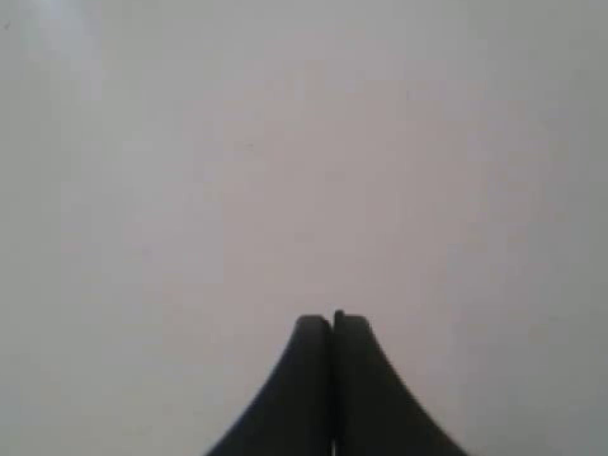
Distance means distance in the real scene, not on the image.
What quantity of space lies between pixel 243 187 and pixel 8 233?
0.114 metres

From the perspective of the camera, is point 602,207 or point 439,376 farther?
point 602,207

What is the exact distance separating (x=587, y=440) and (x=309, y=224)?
13.8 cm

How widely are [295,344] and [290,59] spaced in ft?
0.952

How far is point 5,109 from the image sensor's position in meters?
0.373

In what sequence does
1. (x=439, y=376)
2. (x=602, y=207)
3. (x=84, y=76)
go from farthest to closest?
1. (x=84, y=76)
2. (x=602, y=207)
3. (x=439, y=376)

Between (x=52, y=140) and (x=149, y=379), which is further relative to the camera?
(x=52, y=140)

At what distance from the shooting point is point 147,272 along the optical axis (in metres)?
0.279

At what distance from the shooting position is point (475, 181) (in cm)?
28.7

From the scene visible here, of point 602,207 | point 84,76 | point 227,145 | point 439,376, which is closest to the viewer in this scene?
point 439,376

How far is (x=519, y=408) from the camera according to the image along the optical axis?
0.218 metres

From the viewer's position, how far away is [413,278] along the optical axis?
0.845 feet

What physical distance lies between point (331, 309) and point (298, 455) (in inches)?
7.13

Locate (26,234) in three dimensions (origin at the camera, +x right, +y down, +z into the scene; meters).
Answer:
(-0.133, 0.003, 0.305)

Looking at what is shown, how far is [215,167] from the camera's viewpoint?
0.317 meters

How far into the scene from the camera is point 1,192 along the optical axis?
327 millimetres

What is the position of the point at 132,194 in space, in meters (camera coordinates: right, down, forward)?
(-0.085, -0.017, 0.313)

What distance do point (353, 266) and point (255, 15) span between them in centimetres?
21.2

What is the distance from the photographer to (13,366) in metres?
0.259

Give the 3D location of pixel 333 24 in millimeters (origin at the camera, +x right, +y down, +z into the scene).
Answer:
(18, -127, 384)

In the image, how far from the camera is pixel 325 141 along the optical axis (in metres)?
0.318

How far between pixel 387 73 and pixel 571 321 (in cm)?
17.4

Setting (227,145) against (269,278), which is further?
(227,145)
